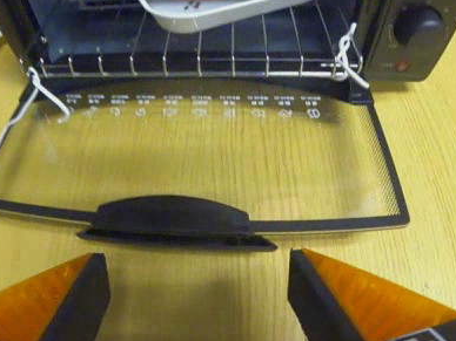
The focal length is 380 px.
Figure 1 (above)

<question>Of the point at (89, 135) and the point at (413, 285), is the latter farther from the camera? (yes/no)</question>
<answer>no</answer>
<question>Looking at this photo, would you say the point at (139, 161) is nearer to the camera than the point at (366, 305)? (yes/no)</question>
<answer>no</answer>
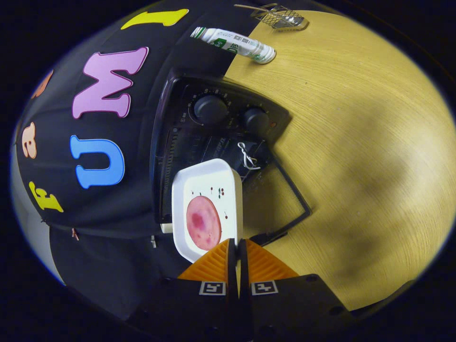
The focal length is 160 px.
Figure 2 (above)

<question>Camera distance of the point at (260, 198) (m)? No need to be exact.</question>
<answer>0.31 meters</answer>
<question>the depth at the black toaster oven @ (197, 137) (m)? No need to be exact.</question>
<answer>0.20 meters</answer>
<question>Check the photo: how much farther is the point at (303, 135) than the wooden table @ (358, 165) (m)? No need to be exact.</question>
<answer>0.08 meters</answer>
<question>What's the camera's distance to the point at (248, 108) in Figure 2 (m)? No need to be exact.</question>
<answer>0.19 meters</answer>
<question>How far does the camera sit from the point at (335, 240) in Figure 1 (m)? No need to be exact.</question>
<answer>0.24 meters</answer>
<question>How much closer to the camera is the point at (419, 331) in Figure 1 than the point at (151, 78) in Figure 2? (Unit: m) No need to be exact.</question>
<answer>0.35 meters</answer>
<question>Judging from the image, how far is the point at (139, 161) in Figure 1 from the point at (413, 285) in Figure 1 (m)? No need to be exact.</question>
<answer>0.21 meters</answer>
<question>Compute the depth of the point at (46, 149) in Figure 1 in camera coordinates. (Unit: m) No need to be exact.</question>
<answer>0.27 meters</answer>
